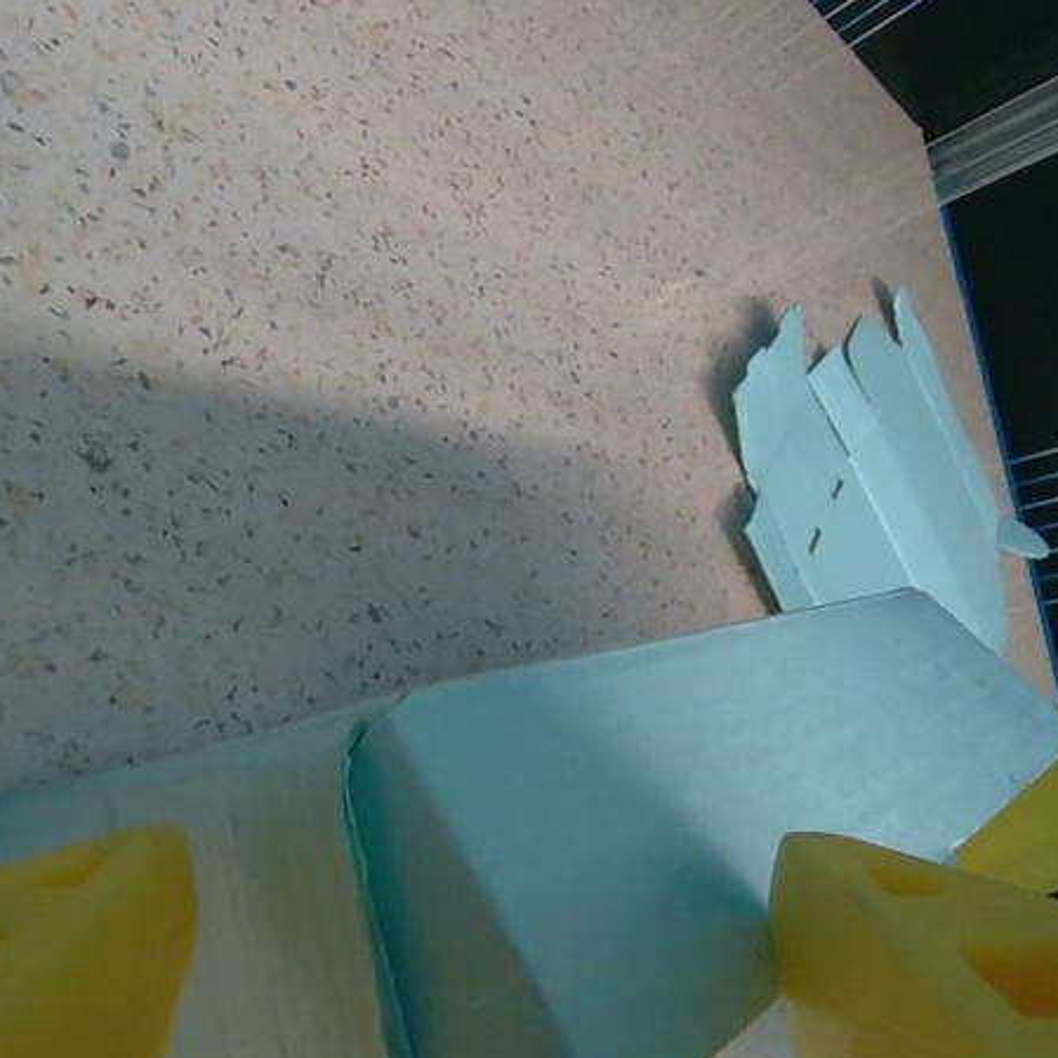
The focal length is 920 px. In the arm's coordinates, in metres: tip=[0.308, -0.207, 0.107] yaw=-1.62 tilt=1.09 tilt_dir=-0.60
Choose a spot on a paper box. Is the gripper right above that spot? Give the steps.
Paper box: pixel (703, 830)
Spot straight below the gripper: (479, 880)
Gap right in the image ≈ 0.022 m
Gap up in the image ≈ 0.006 m
Image right, in the arm's axes = (cos(yaw), sin(yaw)) = (cos(-1.62), sin(-1.62)) = (-0.049, -0.999)
Image up, in the arm's axes = (-sin(yaw), cos(yaw)) = (0.999, -0.049)
Move = gap right * image right + gap up * image up = 0.022 * (-0.049, -0.999) + 0.006 * (0.999, -0.049) = (0.005, -0.022) m
Target = tip + move = (0.308, -0.207) + (0.005, -0.022) = (0.313, -0.229) m
Length of the move = sqrt(0.005^2 + (-0.022)^2) = 0.023 m
Lined up (within 0.02 m)? 0.023 >= 0.02, so no
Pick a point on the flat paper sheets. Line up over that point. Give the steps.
Flat paper sheets: pixel (880, 474)
Spot straight below the gripper: (479, 880)
Gap right in the image ≈ 0.373 m
Gap up in the image ≈ 0.206 m
Image right, in the arm's axes = (cos(yaw), sin(yaw)) = (cos(-1.62), sin(-1.62)) = (-0.049, -0.999)
Image up, in the arm's axes = (-sin(yaw), cos(yaw)) = (0.999, -0.049)
Move = gap right * image right + gap up * image up = 0.373 * (-0.049, -0.999) + 0.206 * (0.999, -0.049) = (0.188, -0.383) m
Target = tip + move = (0.308, -0.207) + (0.188, -0.383) = (0.496, -0.590) m
Length of the move = sqrt(0.188^2 + (-0.383)^2) = 0.427 m
Lined up already (within 0.02 m)? 0.427 >= 0.02, so no
